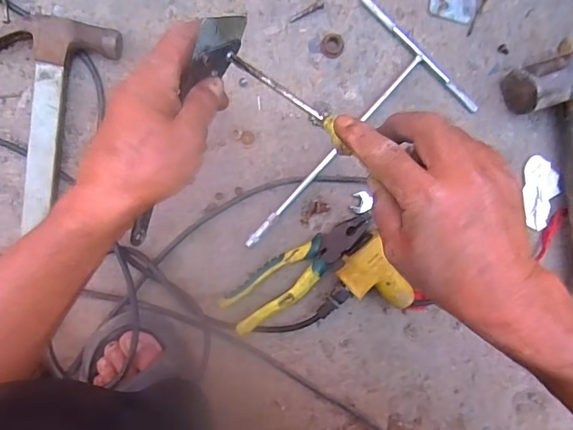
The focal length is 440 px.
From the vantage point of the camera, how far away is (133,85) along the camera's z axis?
28.4 centimetres

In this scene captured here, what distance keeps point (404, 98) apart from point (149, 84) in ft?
1.05

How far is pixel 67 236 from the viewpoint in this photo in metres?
0.27

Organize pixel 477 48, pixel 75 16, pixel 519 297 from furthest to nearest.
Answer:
pixel 477 48 > pixel 75 16 > pixel 519 297

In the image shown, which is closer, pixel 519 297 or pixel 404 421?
pixel 519 297

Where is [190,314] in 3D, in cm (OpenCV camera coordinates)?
(-11.0, 11.4, 50.3)

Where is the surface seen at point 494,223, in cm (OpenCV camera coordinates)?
(12.4, 0.5, 26.1)

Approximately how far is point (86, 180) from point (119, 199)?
0.094ft

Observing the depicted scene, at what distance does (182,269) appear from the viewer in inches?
19.62

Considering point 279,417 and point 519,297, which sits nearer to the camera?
point 519,297

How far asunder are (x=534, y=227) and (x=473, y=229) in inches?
13.06

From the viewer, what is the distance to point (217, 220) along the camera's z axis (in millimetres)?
499

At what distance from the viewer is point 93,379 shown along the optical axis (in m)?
0.47

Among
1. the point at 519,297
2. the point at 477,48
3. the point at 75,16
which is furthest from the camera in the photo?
the point at 477,48

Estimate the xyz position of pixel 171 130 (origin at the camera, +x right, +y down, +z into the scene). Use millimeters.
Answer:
(-76, -55, 288)

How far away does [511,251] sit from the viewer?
26.4 centimetres

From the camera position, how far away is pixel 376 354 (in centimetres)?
52.5

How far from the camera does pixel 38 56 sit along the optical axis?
0.44 metres

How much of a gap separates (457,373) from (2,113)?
59.9 centimetres

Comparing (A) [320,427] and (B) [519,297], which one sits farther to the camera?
(A) [320,427]

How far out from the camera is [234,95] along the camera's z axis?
1.586 feet

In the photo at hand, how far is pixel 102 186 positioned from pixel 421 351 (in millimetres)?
418

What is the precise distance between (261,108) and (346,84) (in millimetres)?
103
